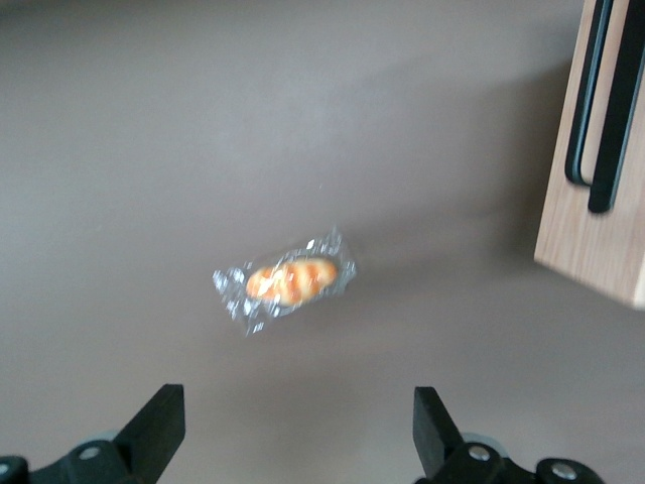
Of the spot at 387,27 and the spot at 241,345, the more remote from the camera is the spot at 241,345.
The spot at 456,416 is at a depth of 63.8 cm.
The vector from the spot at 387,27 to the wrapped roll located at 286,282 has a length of 37.3 cm.
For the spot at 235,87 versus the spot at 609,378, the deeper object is the spot at 609,378.
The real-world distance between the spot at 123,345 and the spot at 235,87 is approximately 42.3 cm.
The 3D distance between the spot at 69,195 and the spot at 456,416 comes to 68.5 cm.
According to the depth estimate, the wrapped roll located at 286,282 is 57.4 cm from the camera.
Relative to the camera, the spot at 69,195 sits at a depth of 55.7 cm.
